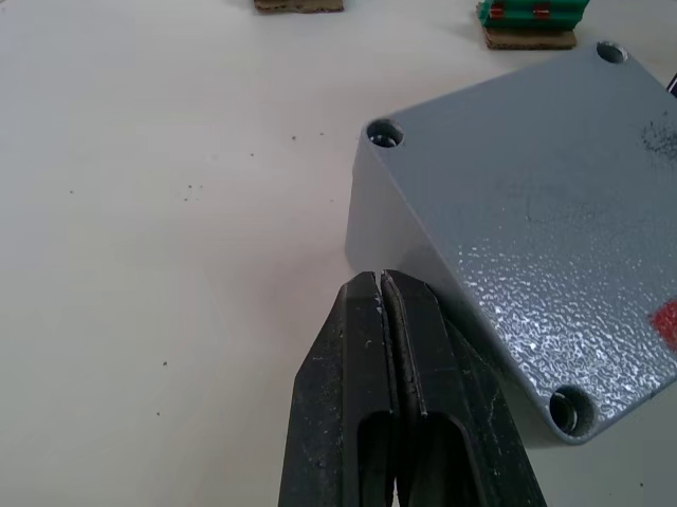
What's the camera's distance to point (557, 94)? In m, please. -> around 0.10 m
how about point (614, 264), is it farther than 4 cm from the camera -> yes
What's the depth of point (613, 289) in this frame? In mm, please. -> around 77 mm
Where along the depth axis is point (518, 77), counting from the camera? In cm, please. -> around 10 cm
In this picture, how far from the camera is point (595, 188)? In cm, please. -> around 9 cm
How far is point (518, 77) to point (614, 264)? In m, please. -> around 0.05 m
